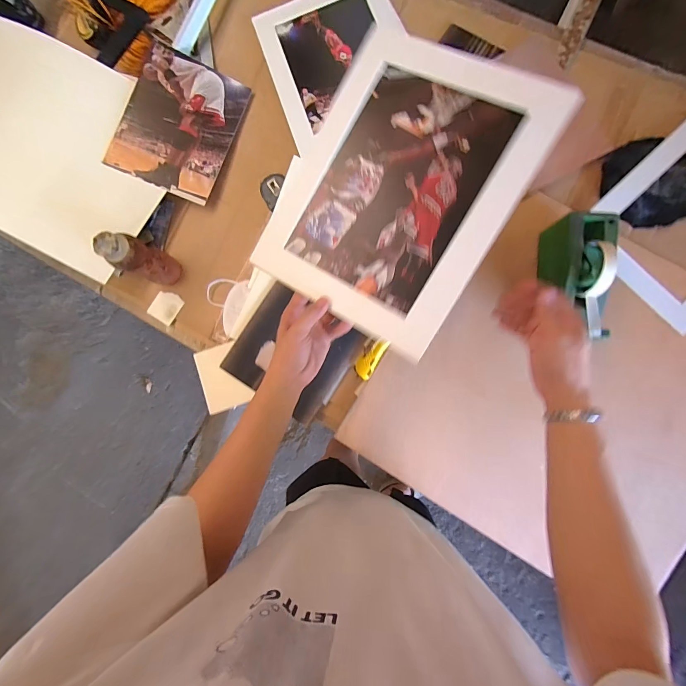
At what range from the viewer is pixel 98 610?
0.215 meters

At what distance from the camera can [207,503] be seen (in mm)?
380

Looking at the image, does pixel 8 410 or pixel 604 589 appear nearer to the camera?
pixel 604 589

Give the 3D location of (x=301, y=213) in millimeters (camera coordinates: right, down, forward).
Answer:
(-56, -172, 439)

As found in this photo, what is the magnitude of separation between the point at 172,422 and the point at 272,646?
140.4cm

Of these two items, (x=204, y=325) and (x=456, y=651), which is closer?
(x=456, y=651)

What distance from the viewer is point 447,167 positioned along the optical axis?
391 millimetres

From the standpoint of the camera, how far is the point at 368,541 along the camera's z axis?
408 millimetres

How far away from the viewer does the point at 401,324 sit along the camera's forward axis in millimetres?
393

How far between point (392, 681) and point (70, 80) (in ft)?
3.838

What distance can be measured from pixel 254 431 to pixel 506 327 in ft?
1.193

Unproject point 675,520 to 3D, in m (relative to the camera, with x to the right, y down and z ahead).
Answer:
(0.558, 0.298, 0.555)

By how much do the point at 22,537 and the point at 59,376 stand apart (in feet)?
2.494

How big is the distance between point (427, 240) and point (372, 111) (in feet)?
0.614

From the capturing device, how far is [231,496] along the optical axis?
394 millimetres

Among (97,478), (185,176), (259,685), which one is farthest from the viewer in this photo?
(97,478)

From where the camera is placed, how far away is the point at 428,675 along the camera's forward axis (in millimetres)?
242

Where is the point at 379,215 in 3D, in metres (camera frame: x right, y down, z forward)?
(0.045, -0.157, 0.409)

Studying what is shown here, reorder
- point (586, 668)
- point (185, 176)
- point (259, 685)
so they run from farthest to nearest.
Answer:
point (185, 176) → point (586, 668) → point (259, 685)

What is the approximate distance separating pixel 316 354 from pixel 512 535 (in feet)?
1.538

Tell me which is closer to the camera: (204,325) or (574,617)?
(574,617)

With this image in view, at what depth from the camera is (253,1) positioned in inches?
27.64

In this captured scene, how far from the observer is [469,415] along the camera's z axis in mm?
604
